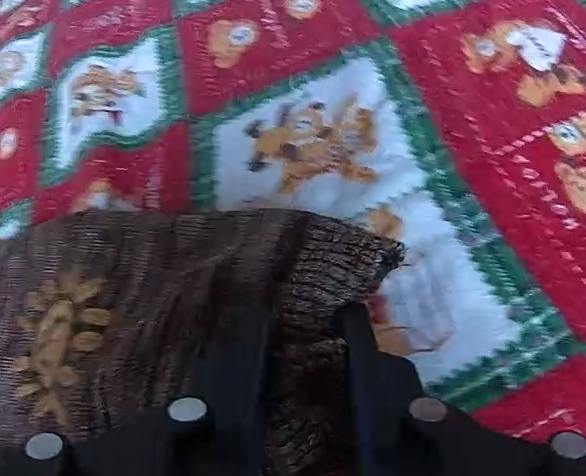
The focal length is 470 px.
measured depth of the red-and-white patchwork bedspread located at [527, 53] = 15.7 centimeters.
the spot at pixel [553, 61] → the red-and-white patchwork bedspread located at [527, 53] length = 1.1 centimeters.
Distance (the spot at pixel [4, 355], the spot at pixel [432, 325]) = 14.9 centimeters.
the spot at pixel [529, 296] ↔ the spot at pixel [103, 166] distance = 17.5 centimeters.
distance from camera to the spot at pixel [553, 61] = 15.1 centimeters.
